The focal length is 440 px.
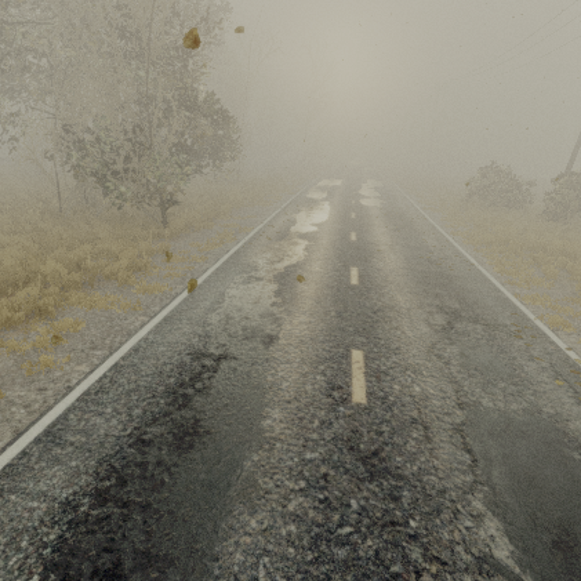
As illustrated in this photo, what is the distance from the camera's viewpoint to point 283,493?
4.24 m

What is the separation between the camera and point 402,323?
329 inches

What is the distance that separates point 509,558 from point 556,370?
422 centimetres

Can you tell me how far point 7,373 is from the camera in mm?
6325

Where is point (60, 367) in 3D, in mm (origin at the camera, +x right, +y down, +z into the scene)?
(-3492, 1149, 6567)

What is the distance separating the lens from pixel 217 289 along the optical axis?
9799 mm

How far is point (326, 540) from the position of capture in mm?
3802

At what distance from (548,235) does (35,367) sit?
18.2 metres

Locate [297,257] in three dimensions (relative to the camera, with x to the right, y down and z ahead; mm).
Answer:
(165, -985, 12617)

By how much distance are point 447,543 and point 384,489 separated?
0.68m

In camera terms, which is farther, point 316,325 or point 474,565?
point 316,325

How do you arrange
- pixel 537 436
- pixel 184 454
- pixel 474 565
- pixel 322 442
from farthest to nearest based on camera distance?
1. pixel 537 436
2. pixel 322 442
3. pixel 184 454
4. pixel 474 565

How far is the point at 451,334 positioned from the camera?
809 centimetres

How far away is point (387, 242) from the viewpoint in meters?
15.2

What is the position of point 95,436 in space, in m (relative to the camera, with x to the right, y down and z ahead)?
(-2.16, 1.60, 4.87)

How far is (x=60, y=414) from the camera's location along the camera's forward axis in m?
5.26

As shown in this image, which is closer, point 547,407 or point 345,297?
point 547,407

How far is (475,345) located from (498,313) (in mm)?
2081

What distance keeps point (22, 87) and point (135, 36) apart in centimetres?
864

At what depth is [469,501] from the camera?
14.3 feet

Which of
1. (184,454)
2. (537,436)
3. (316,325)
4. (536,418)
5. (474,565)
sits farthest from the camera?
(316,325)

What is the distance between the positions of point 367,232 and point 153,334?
1097cm
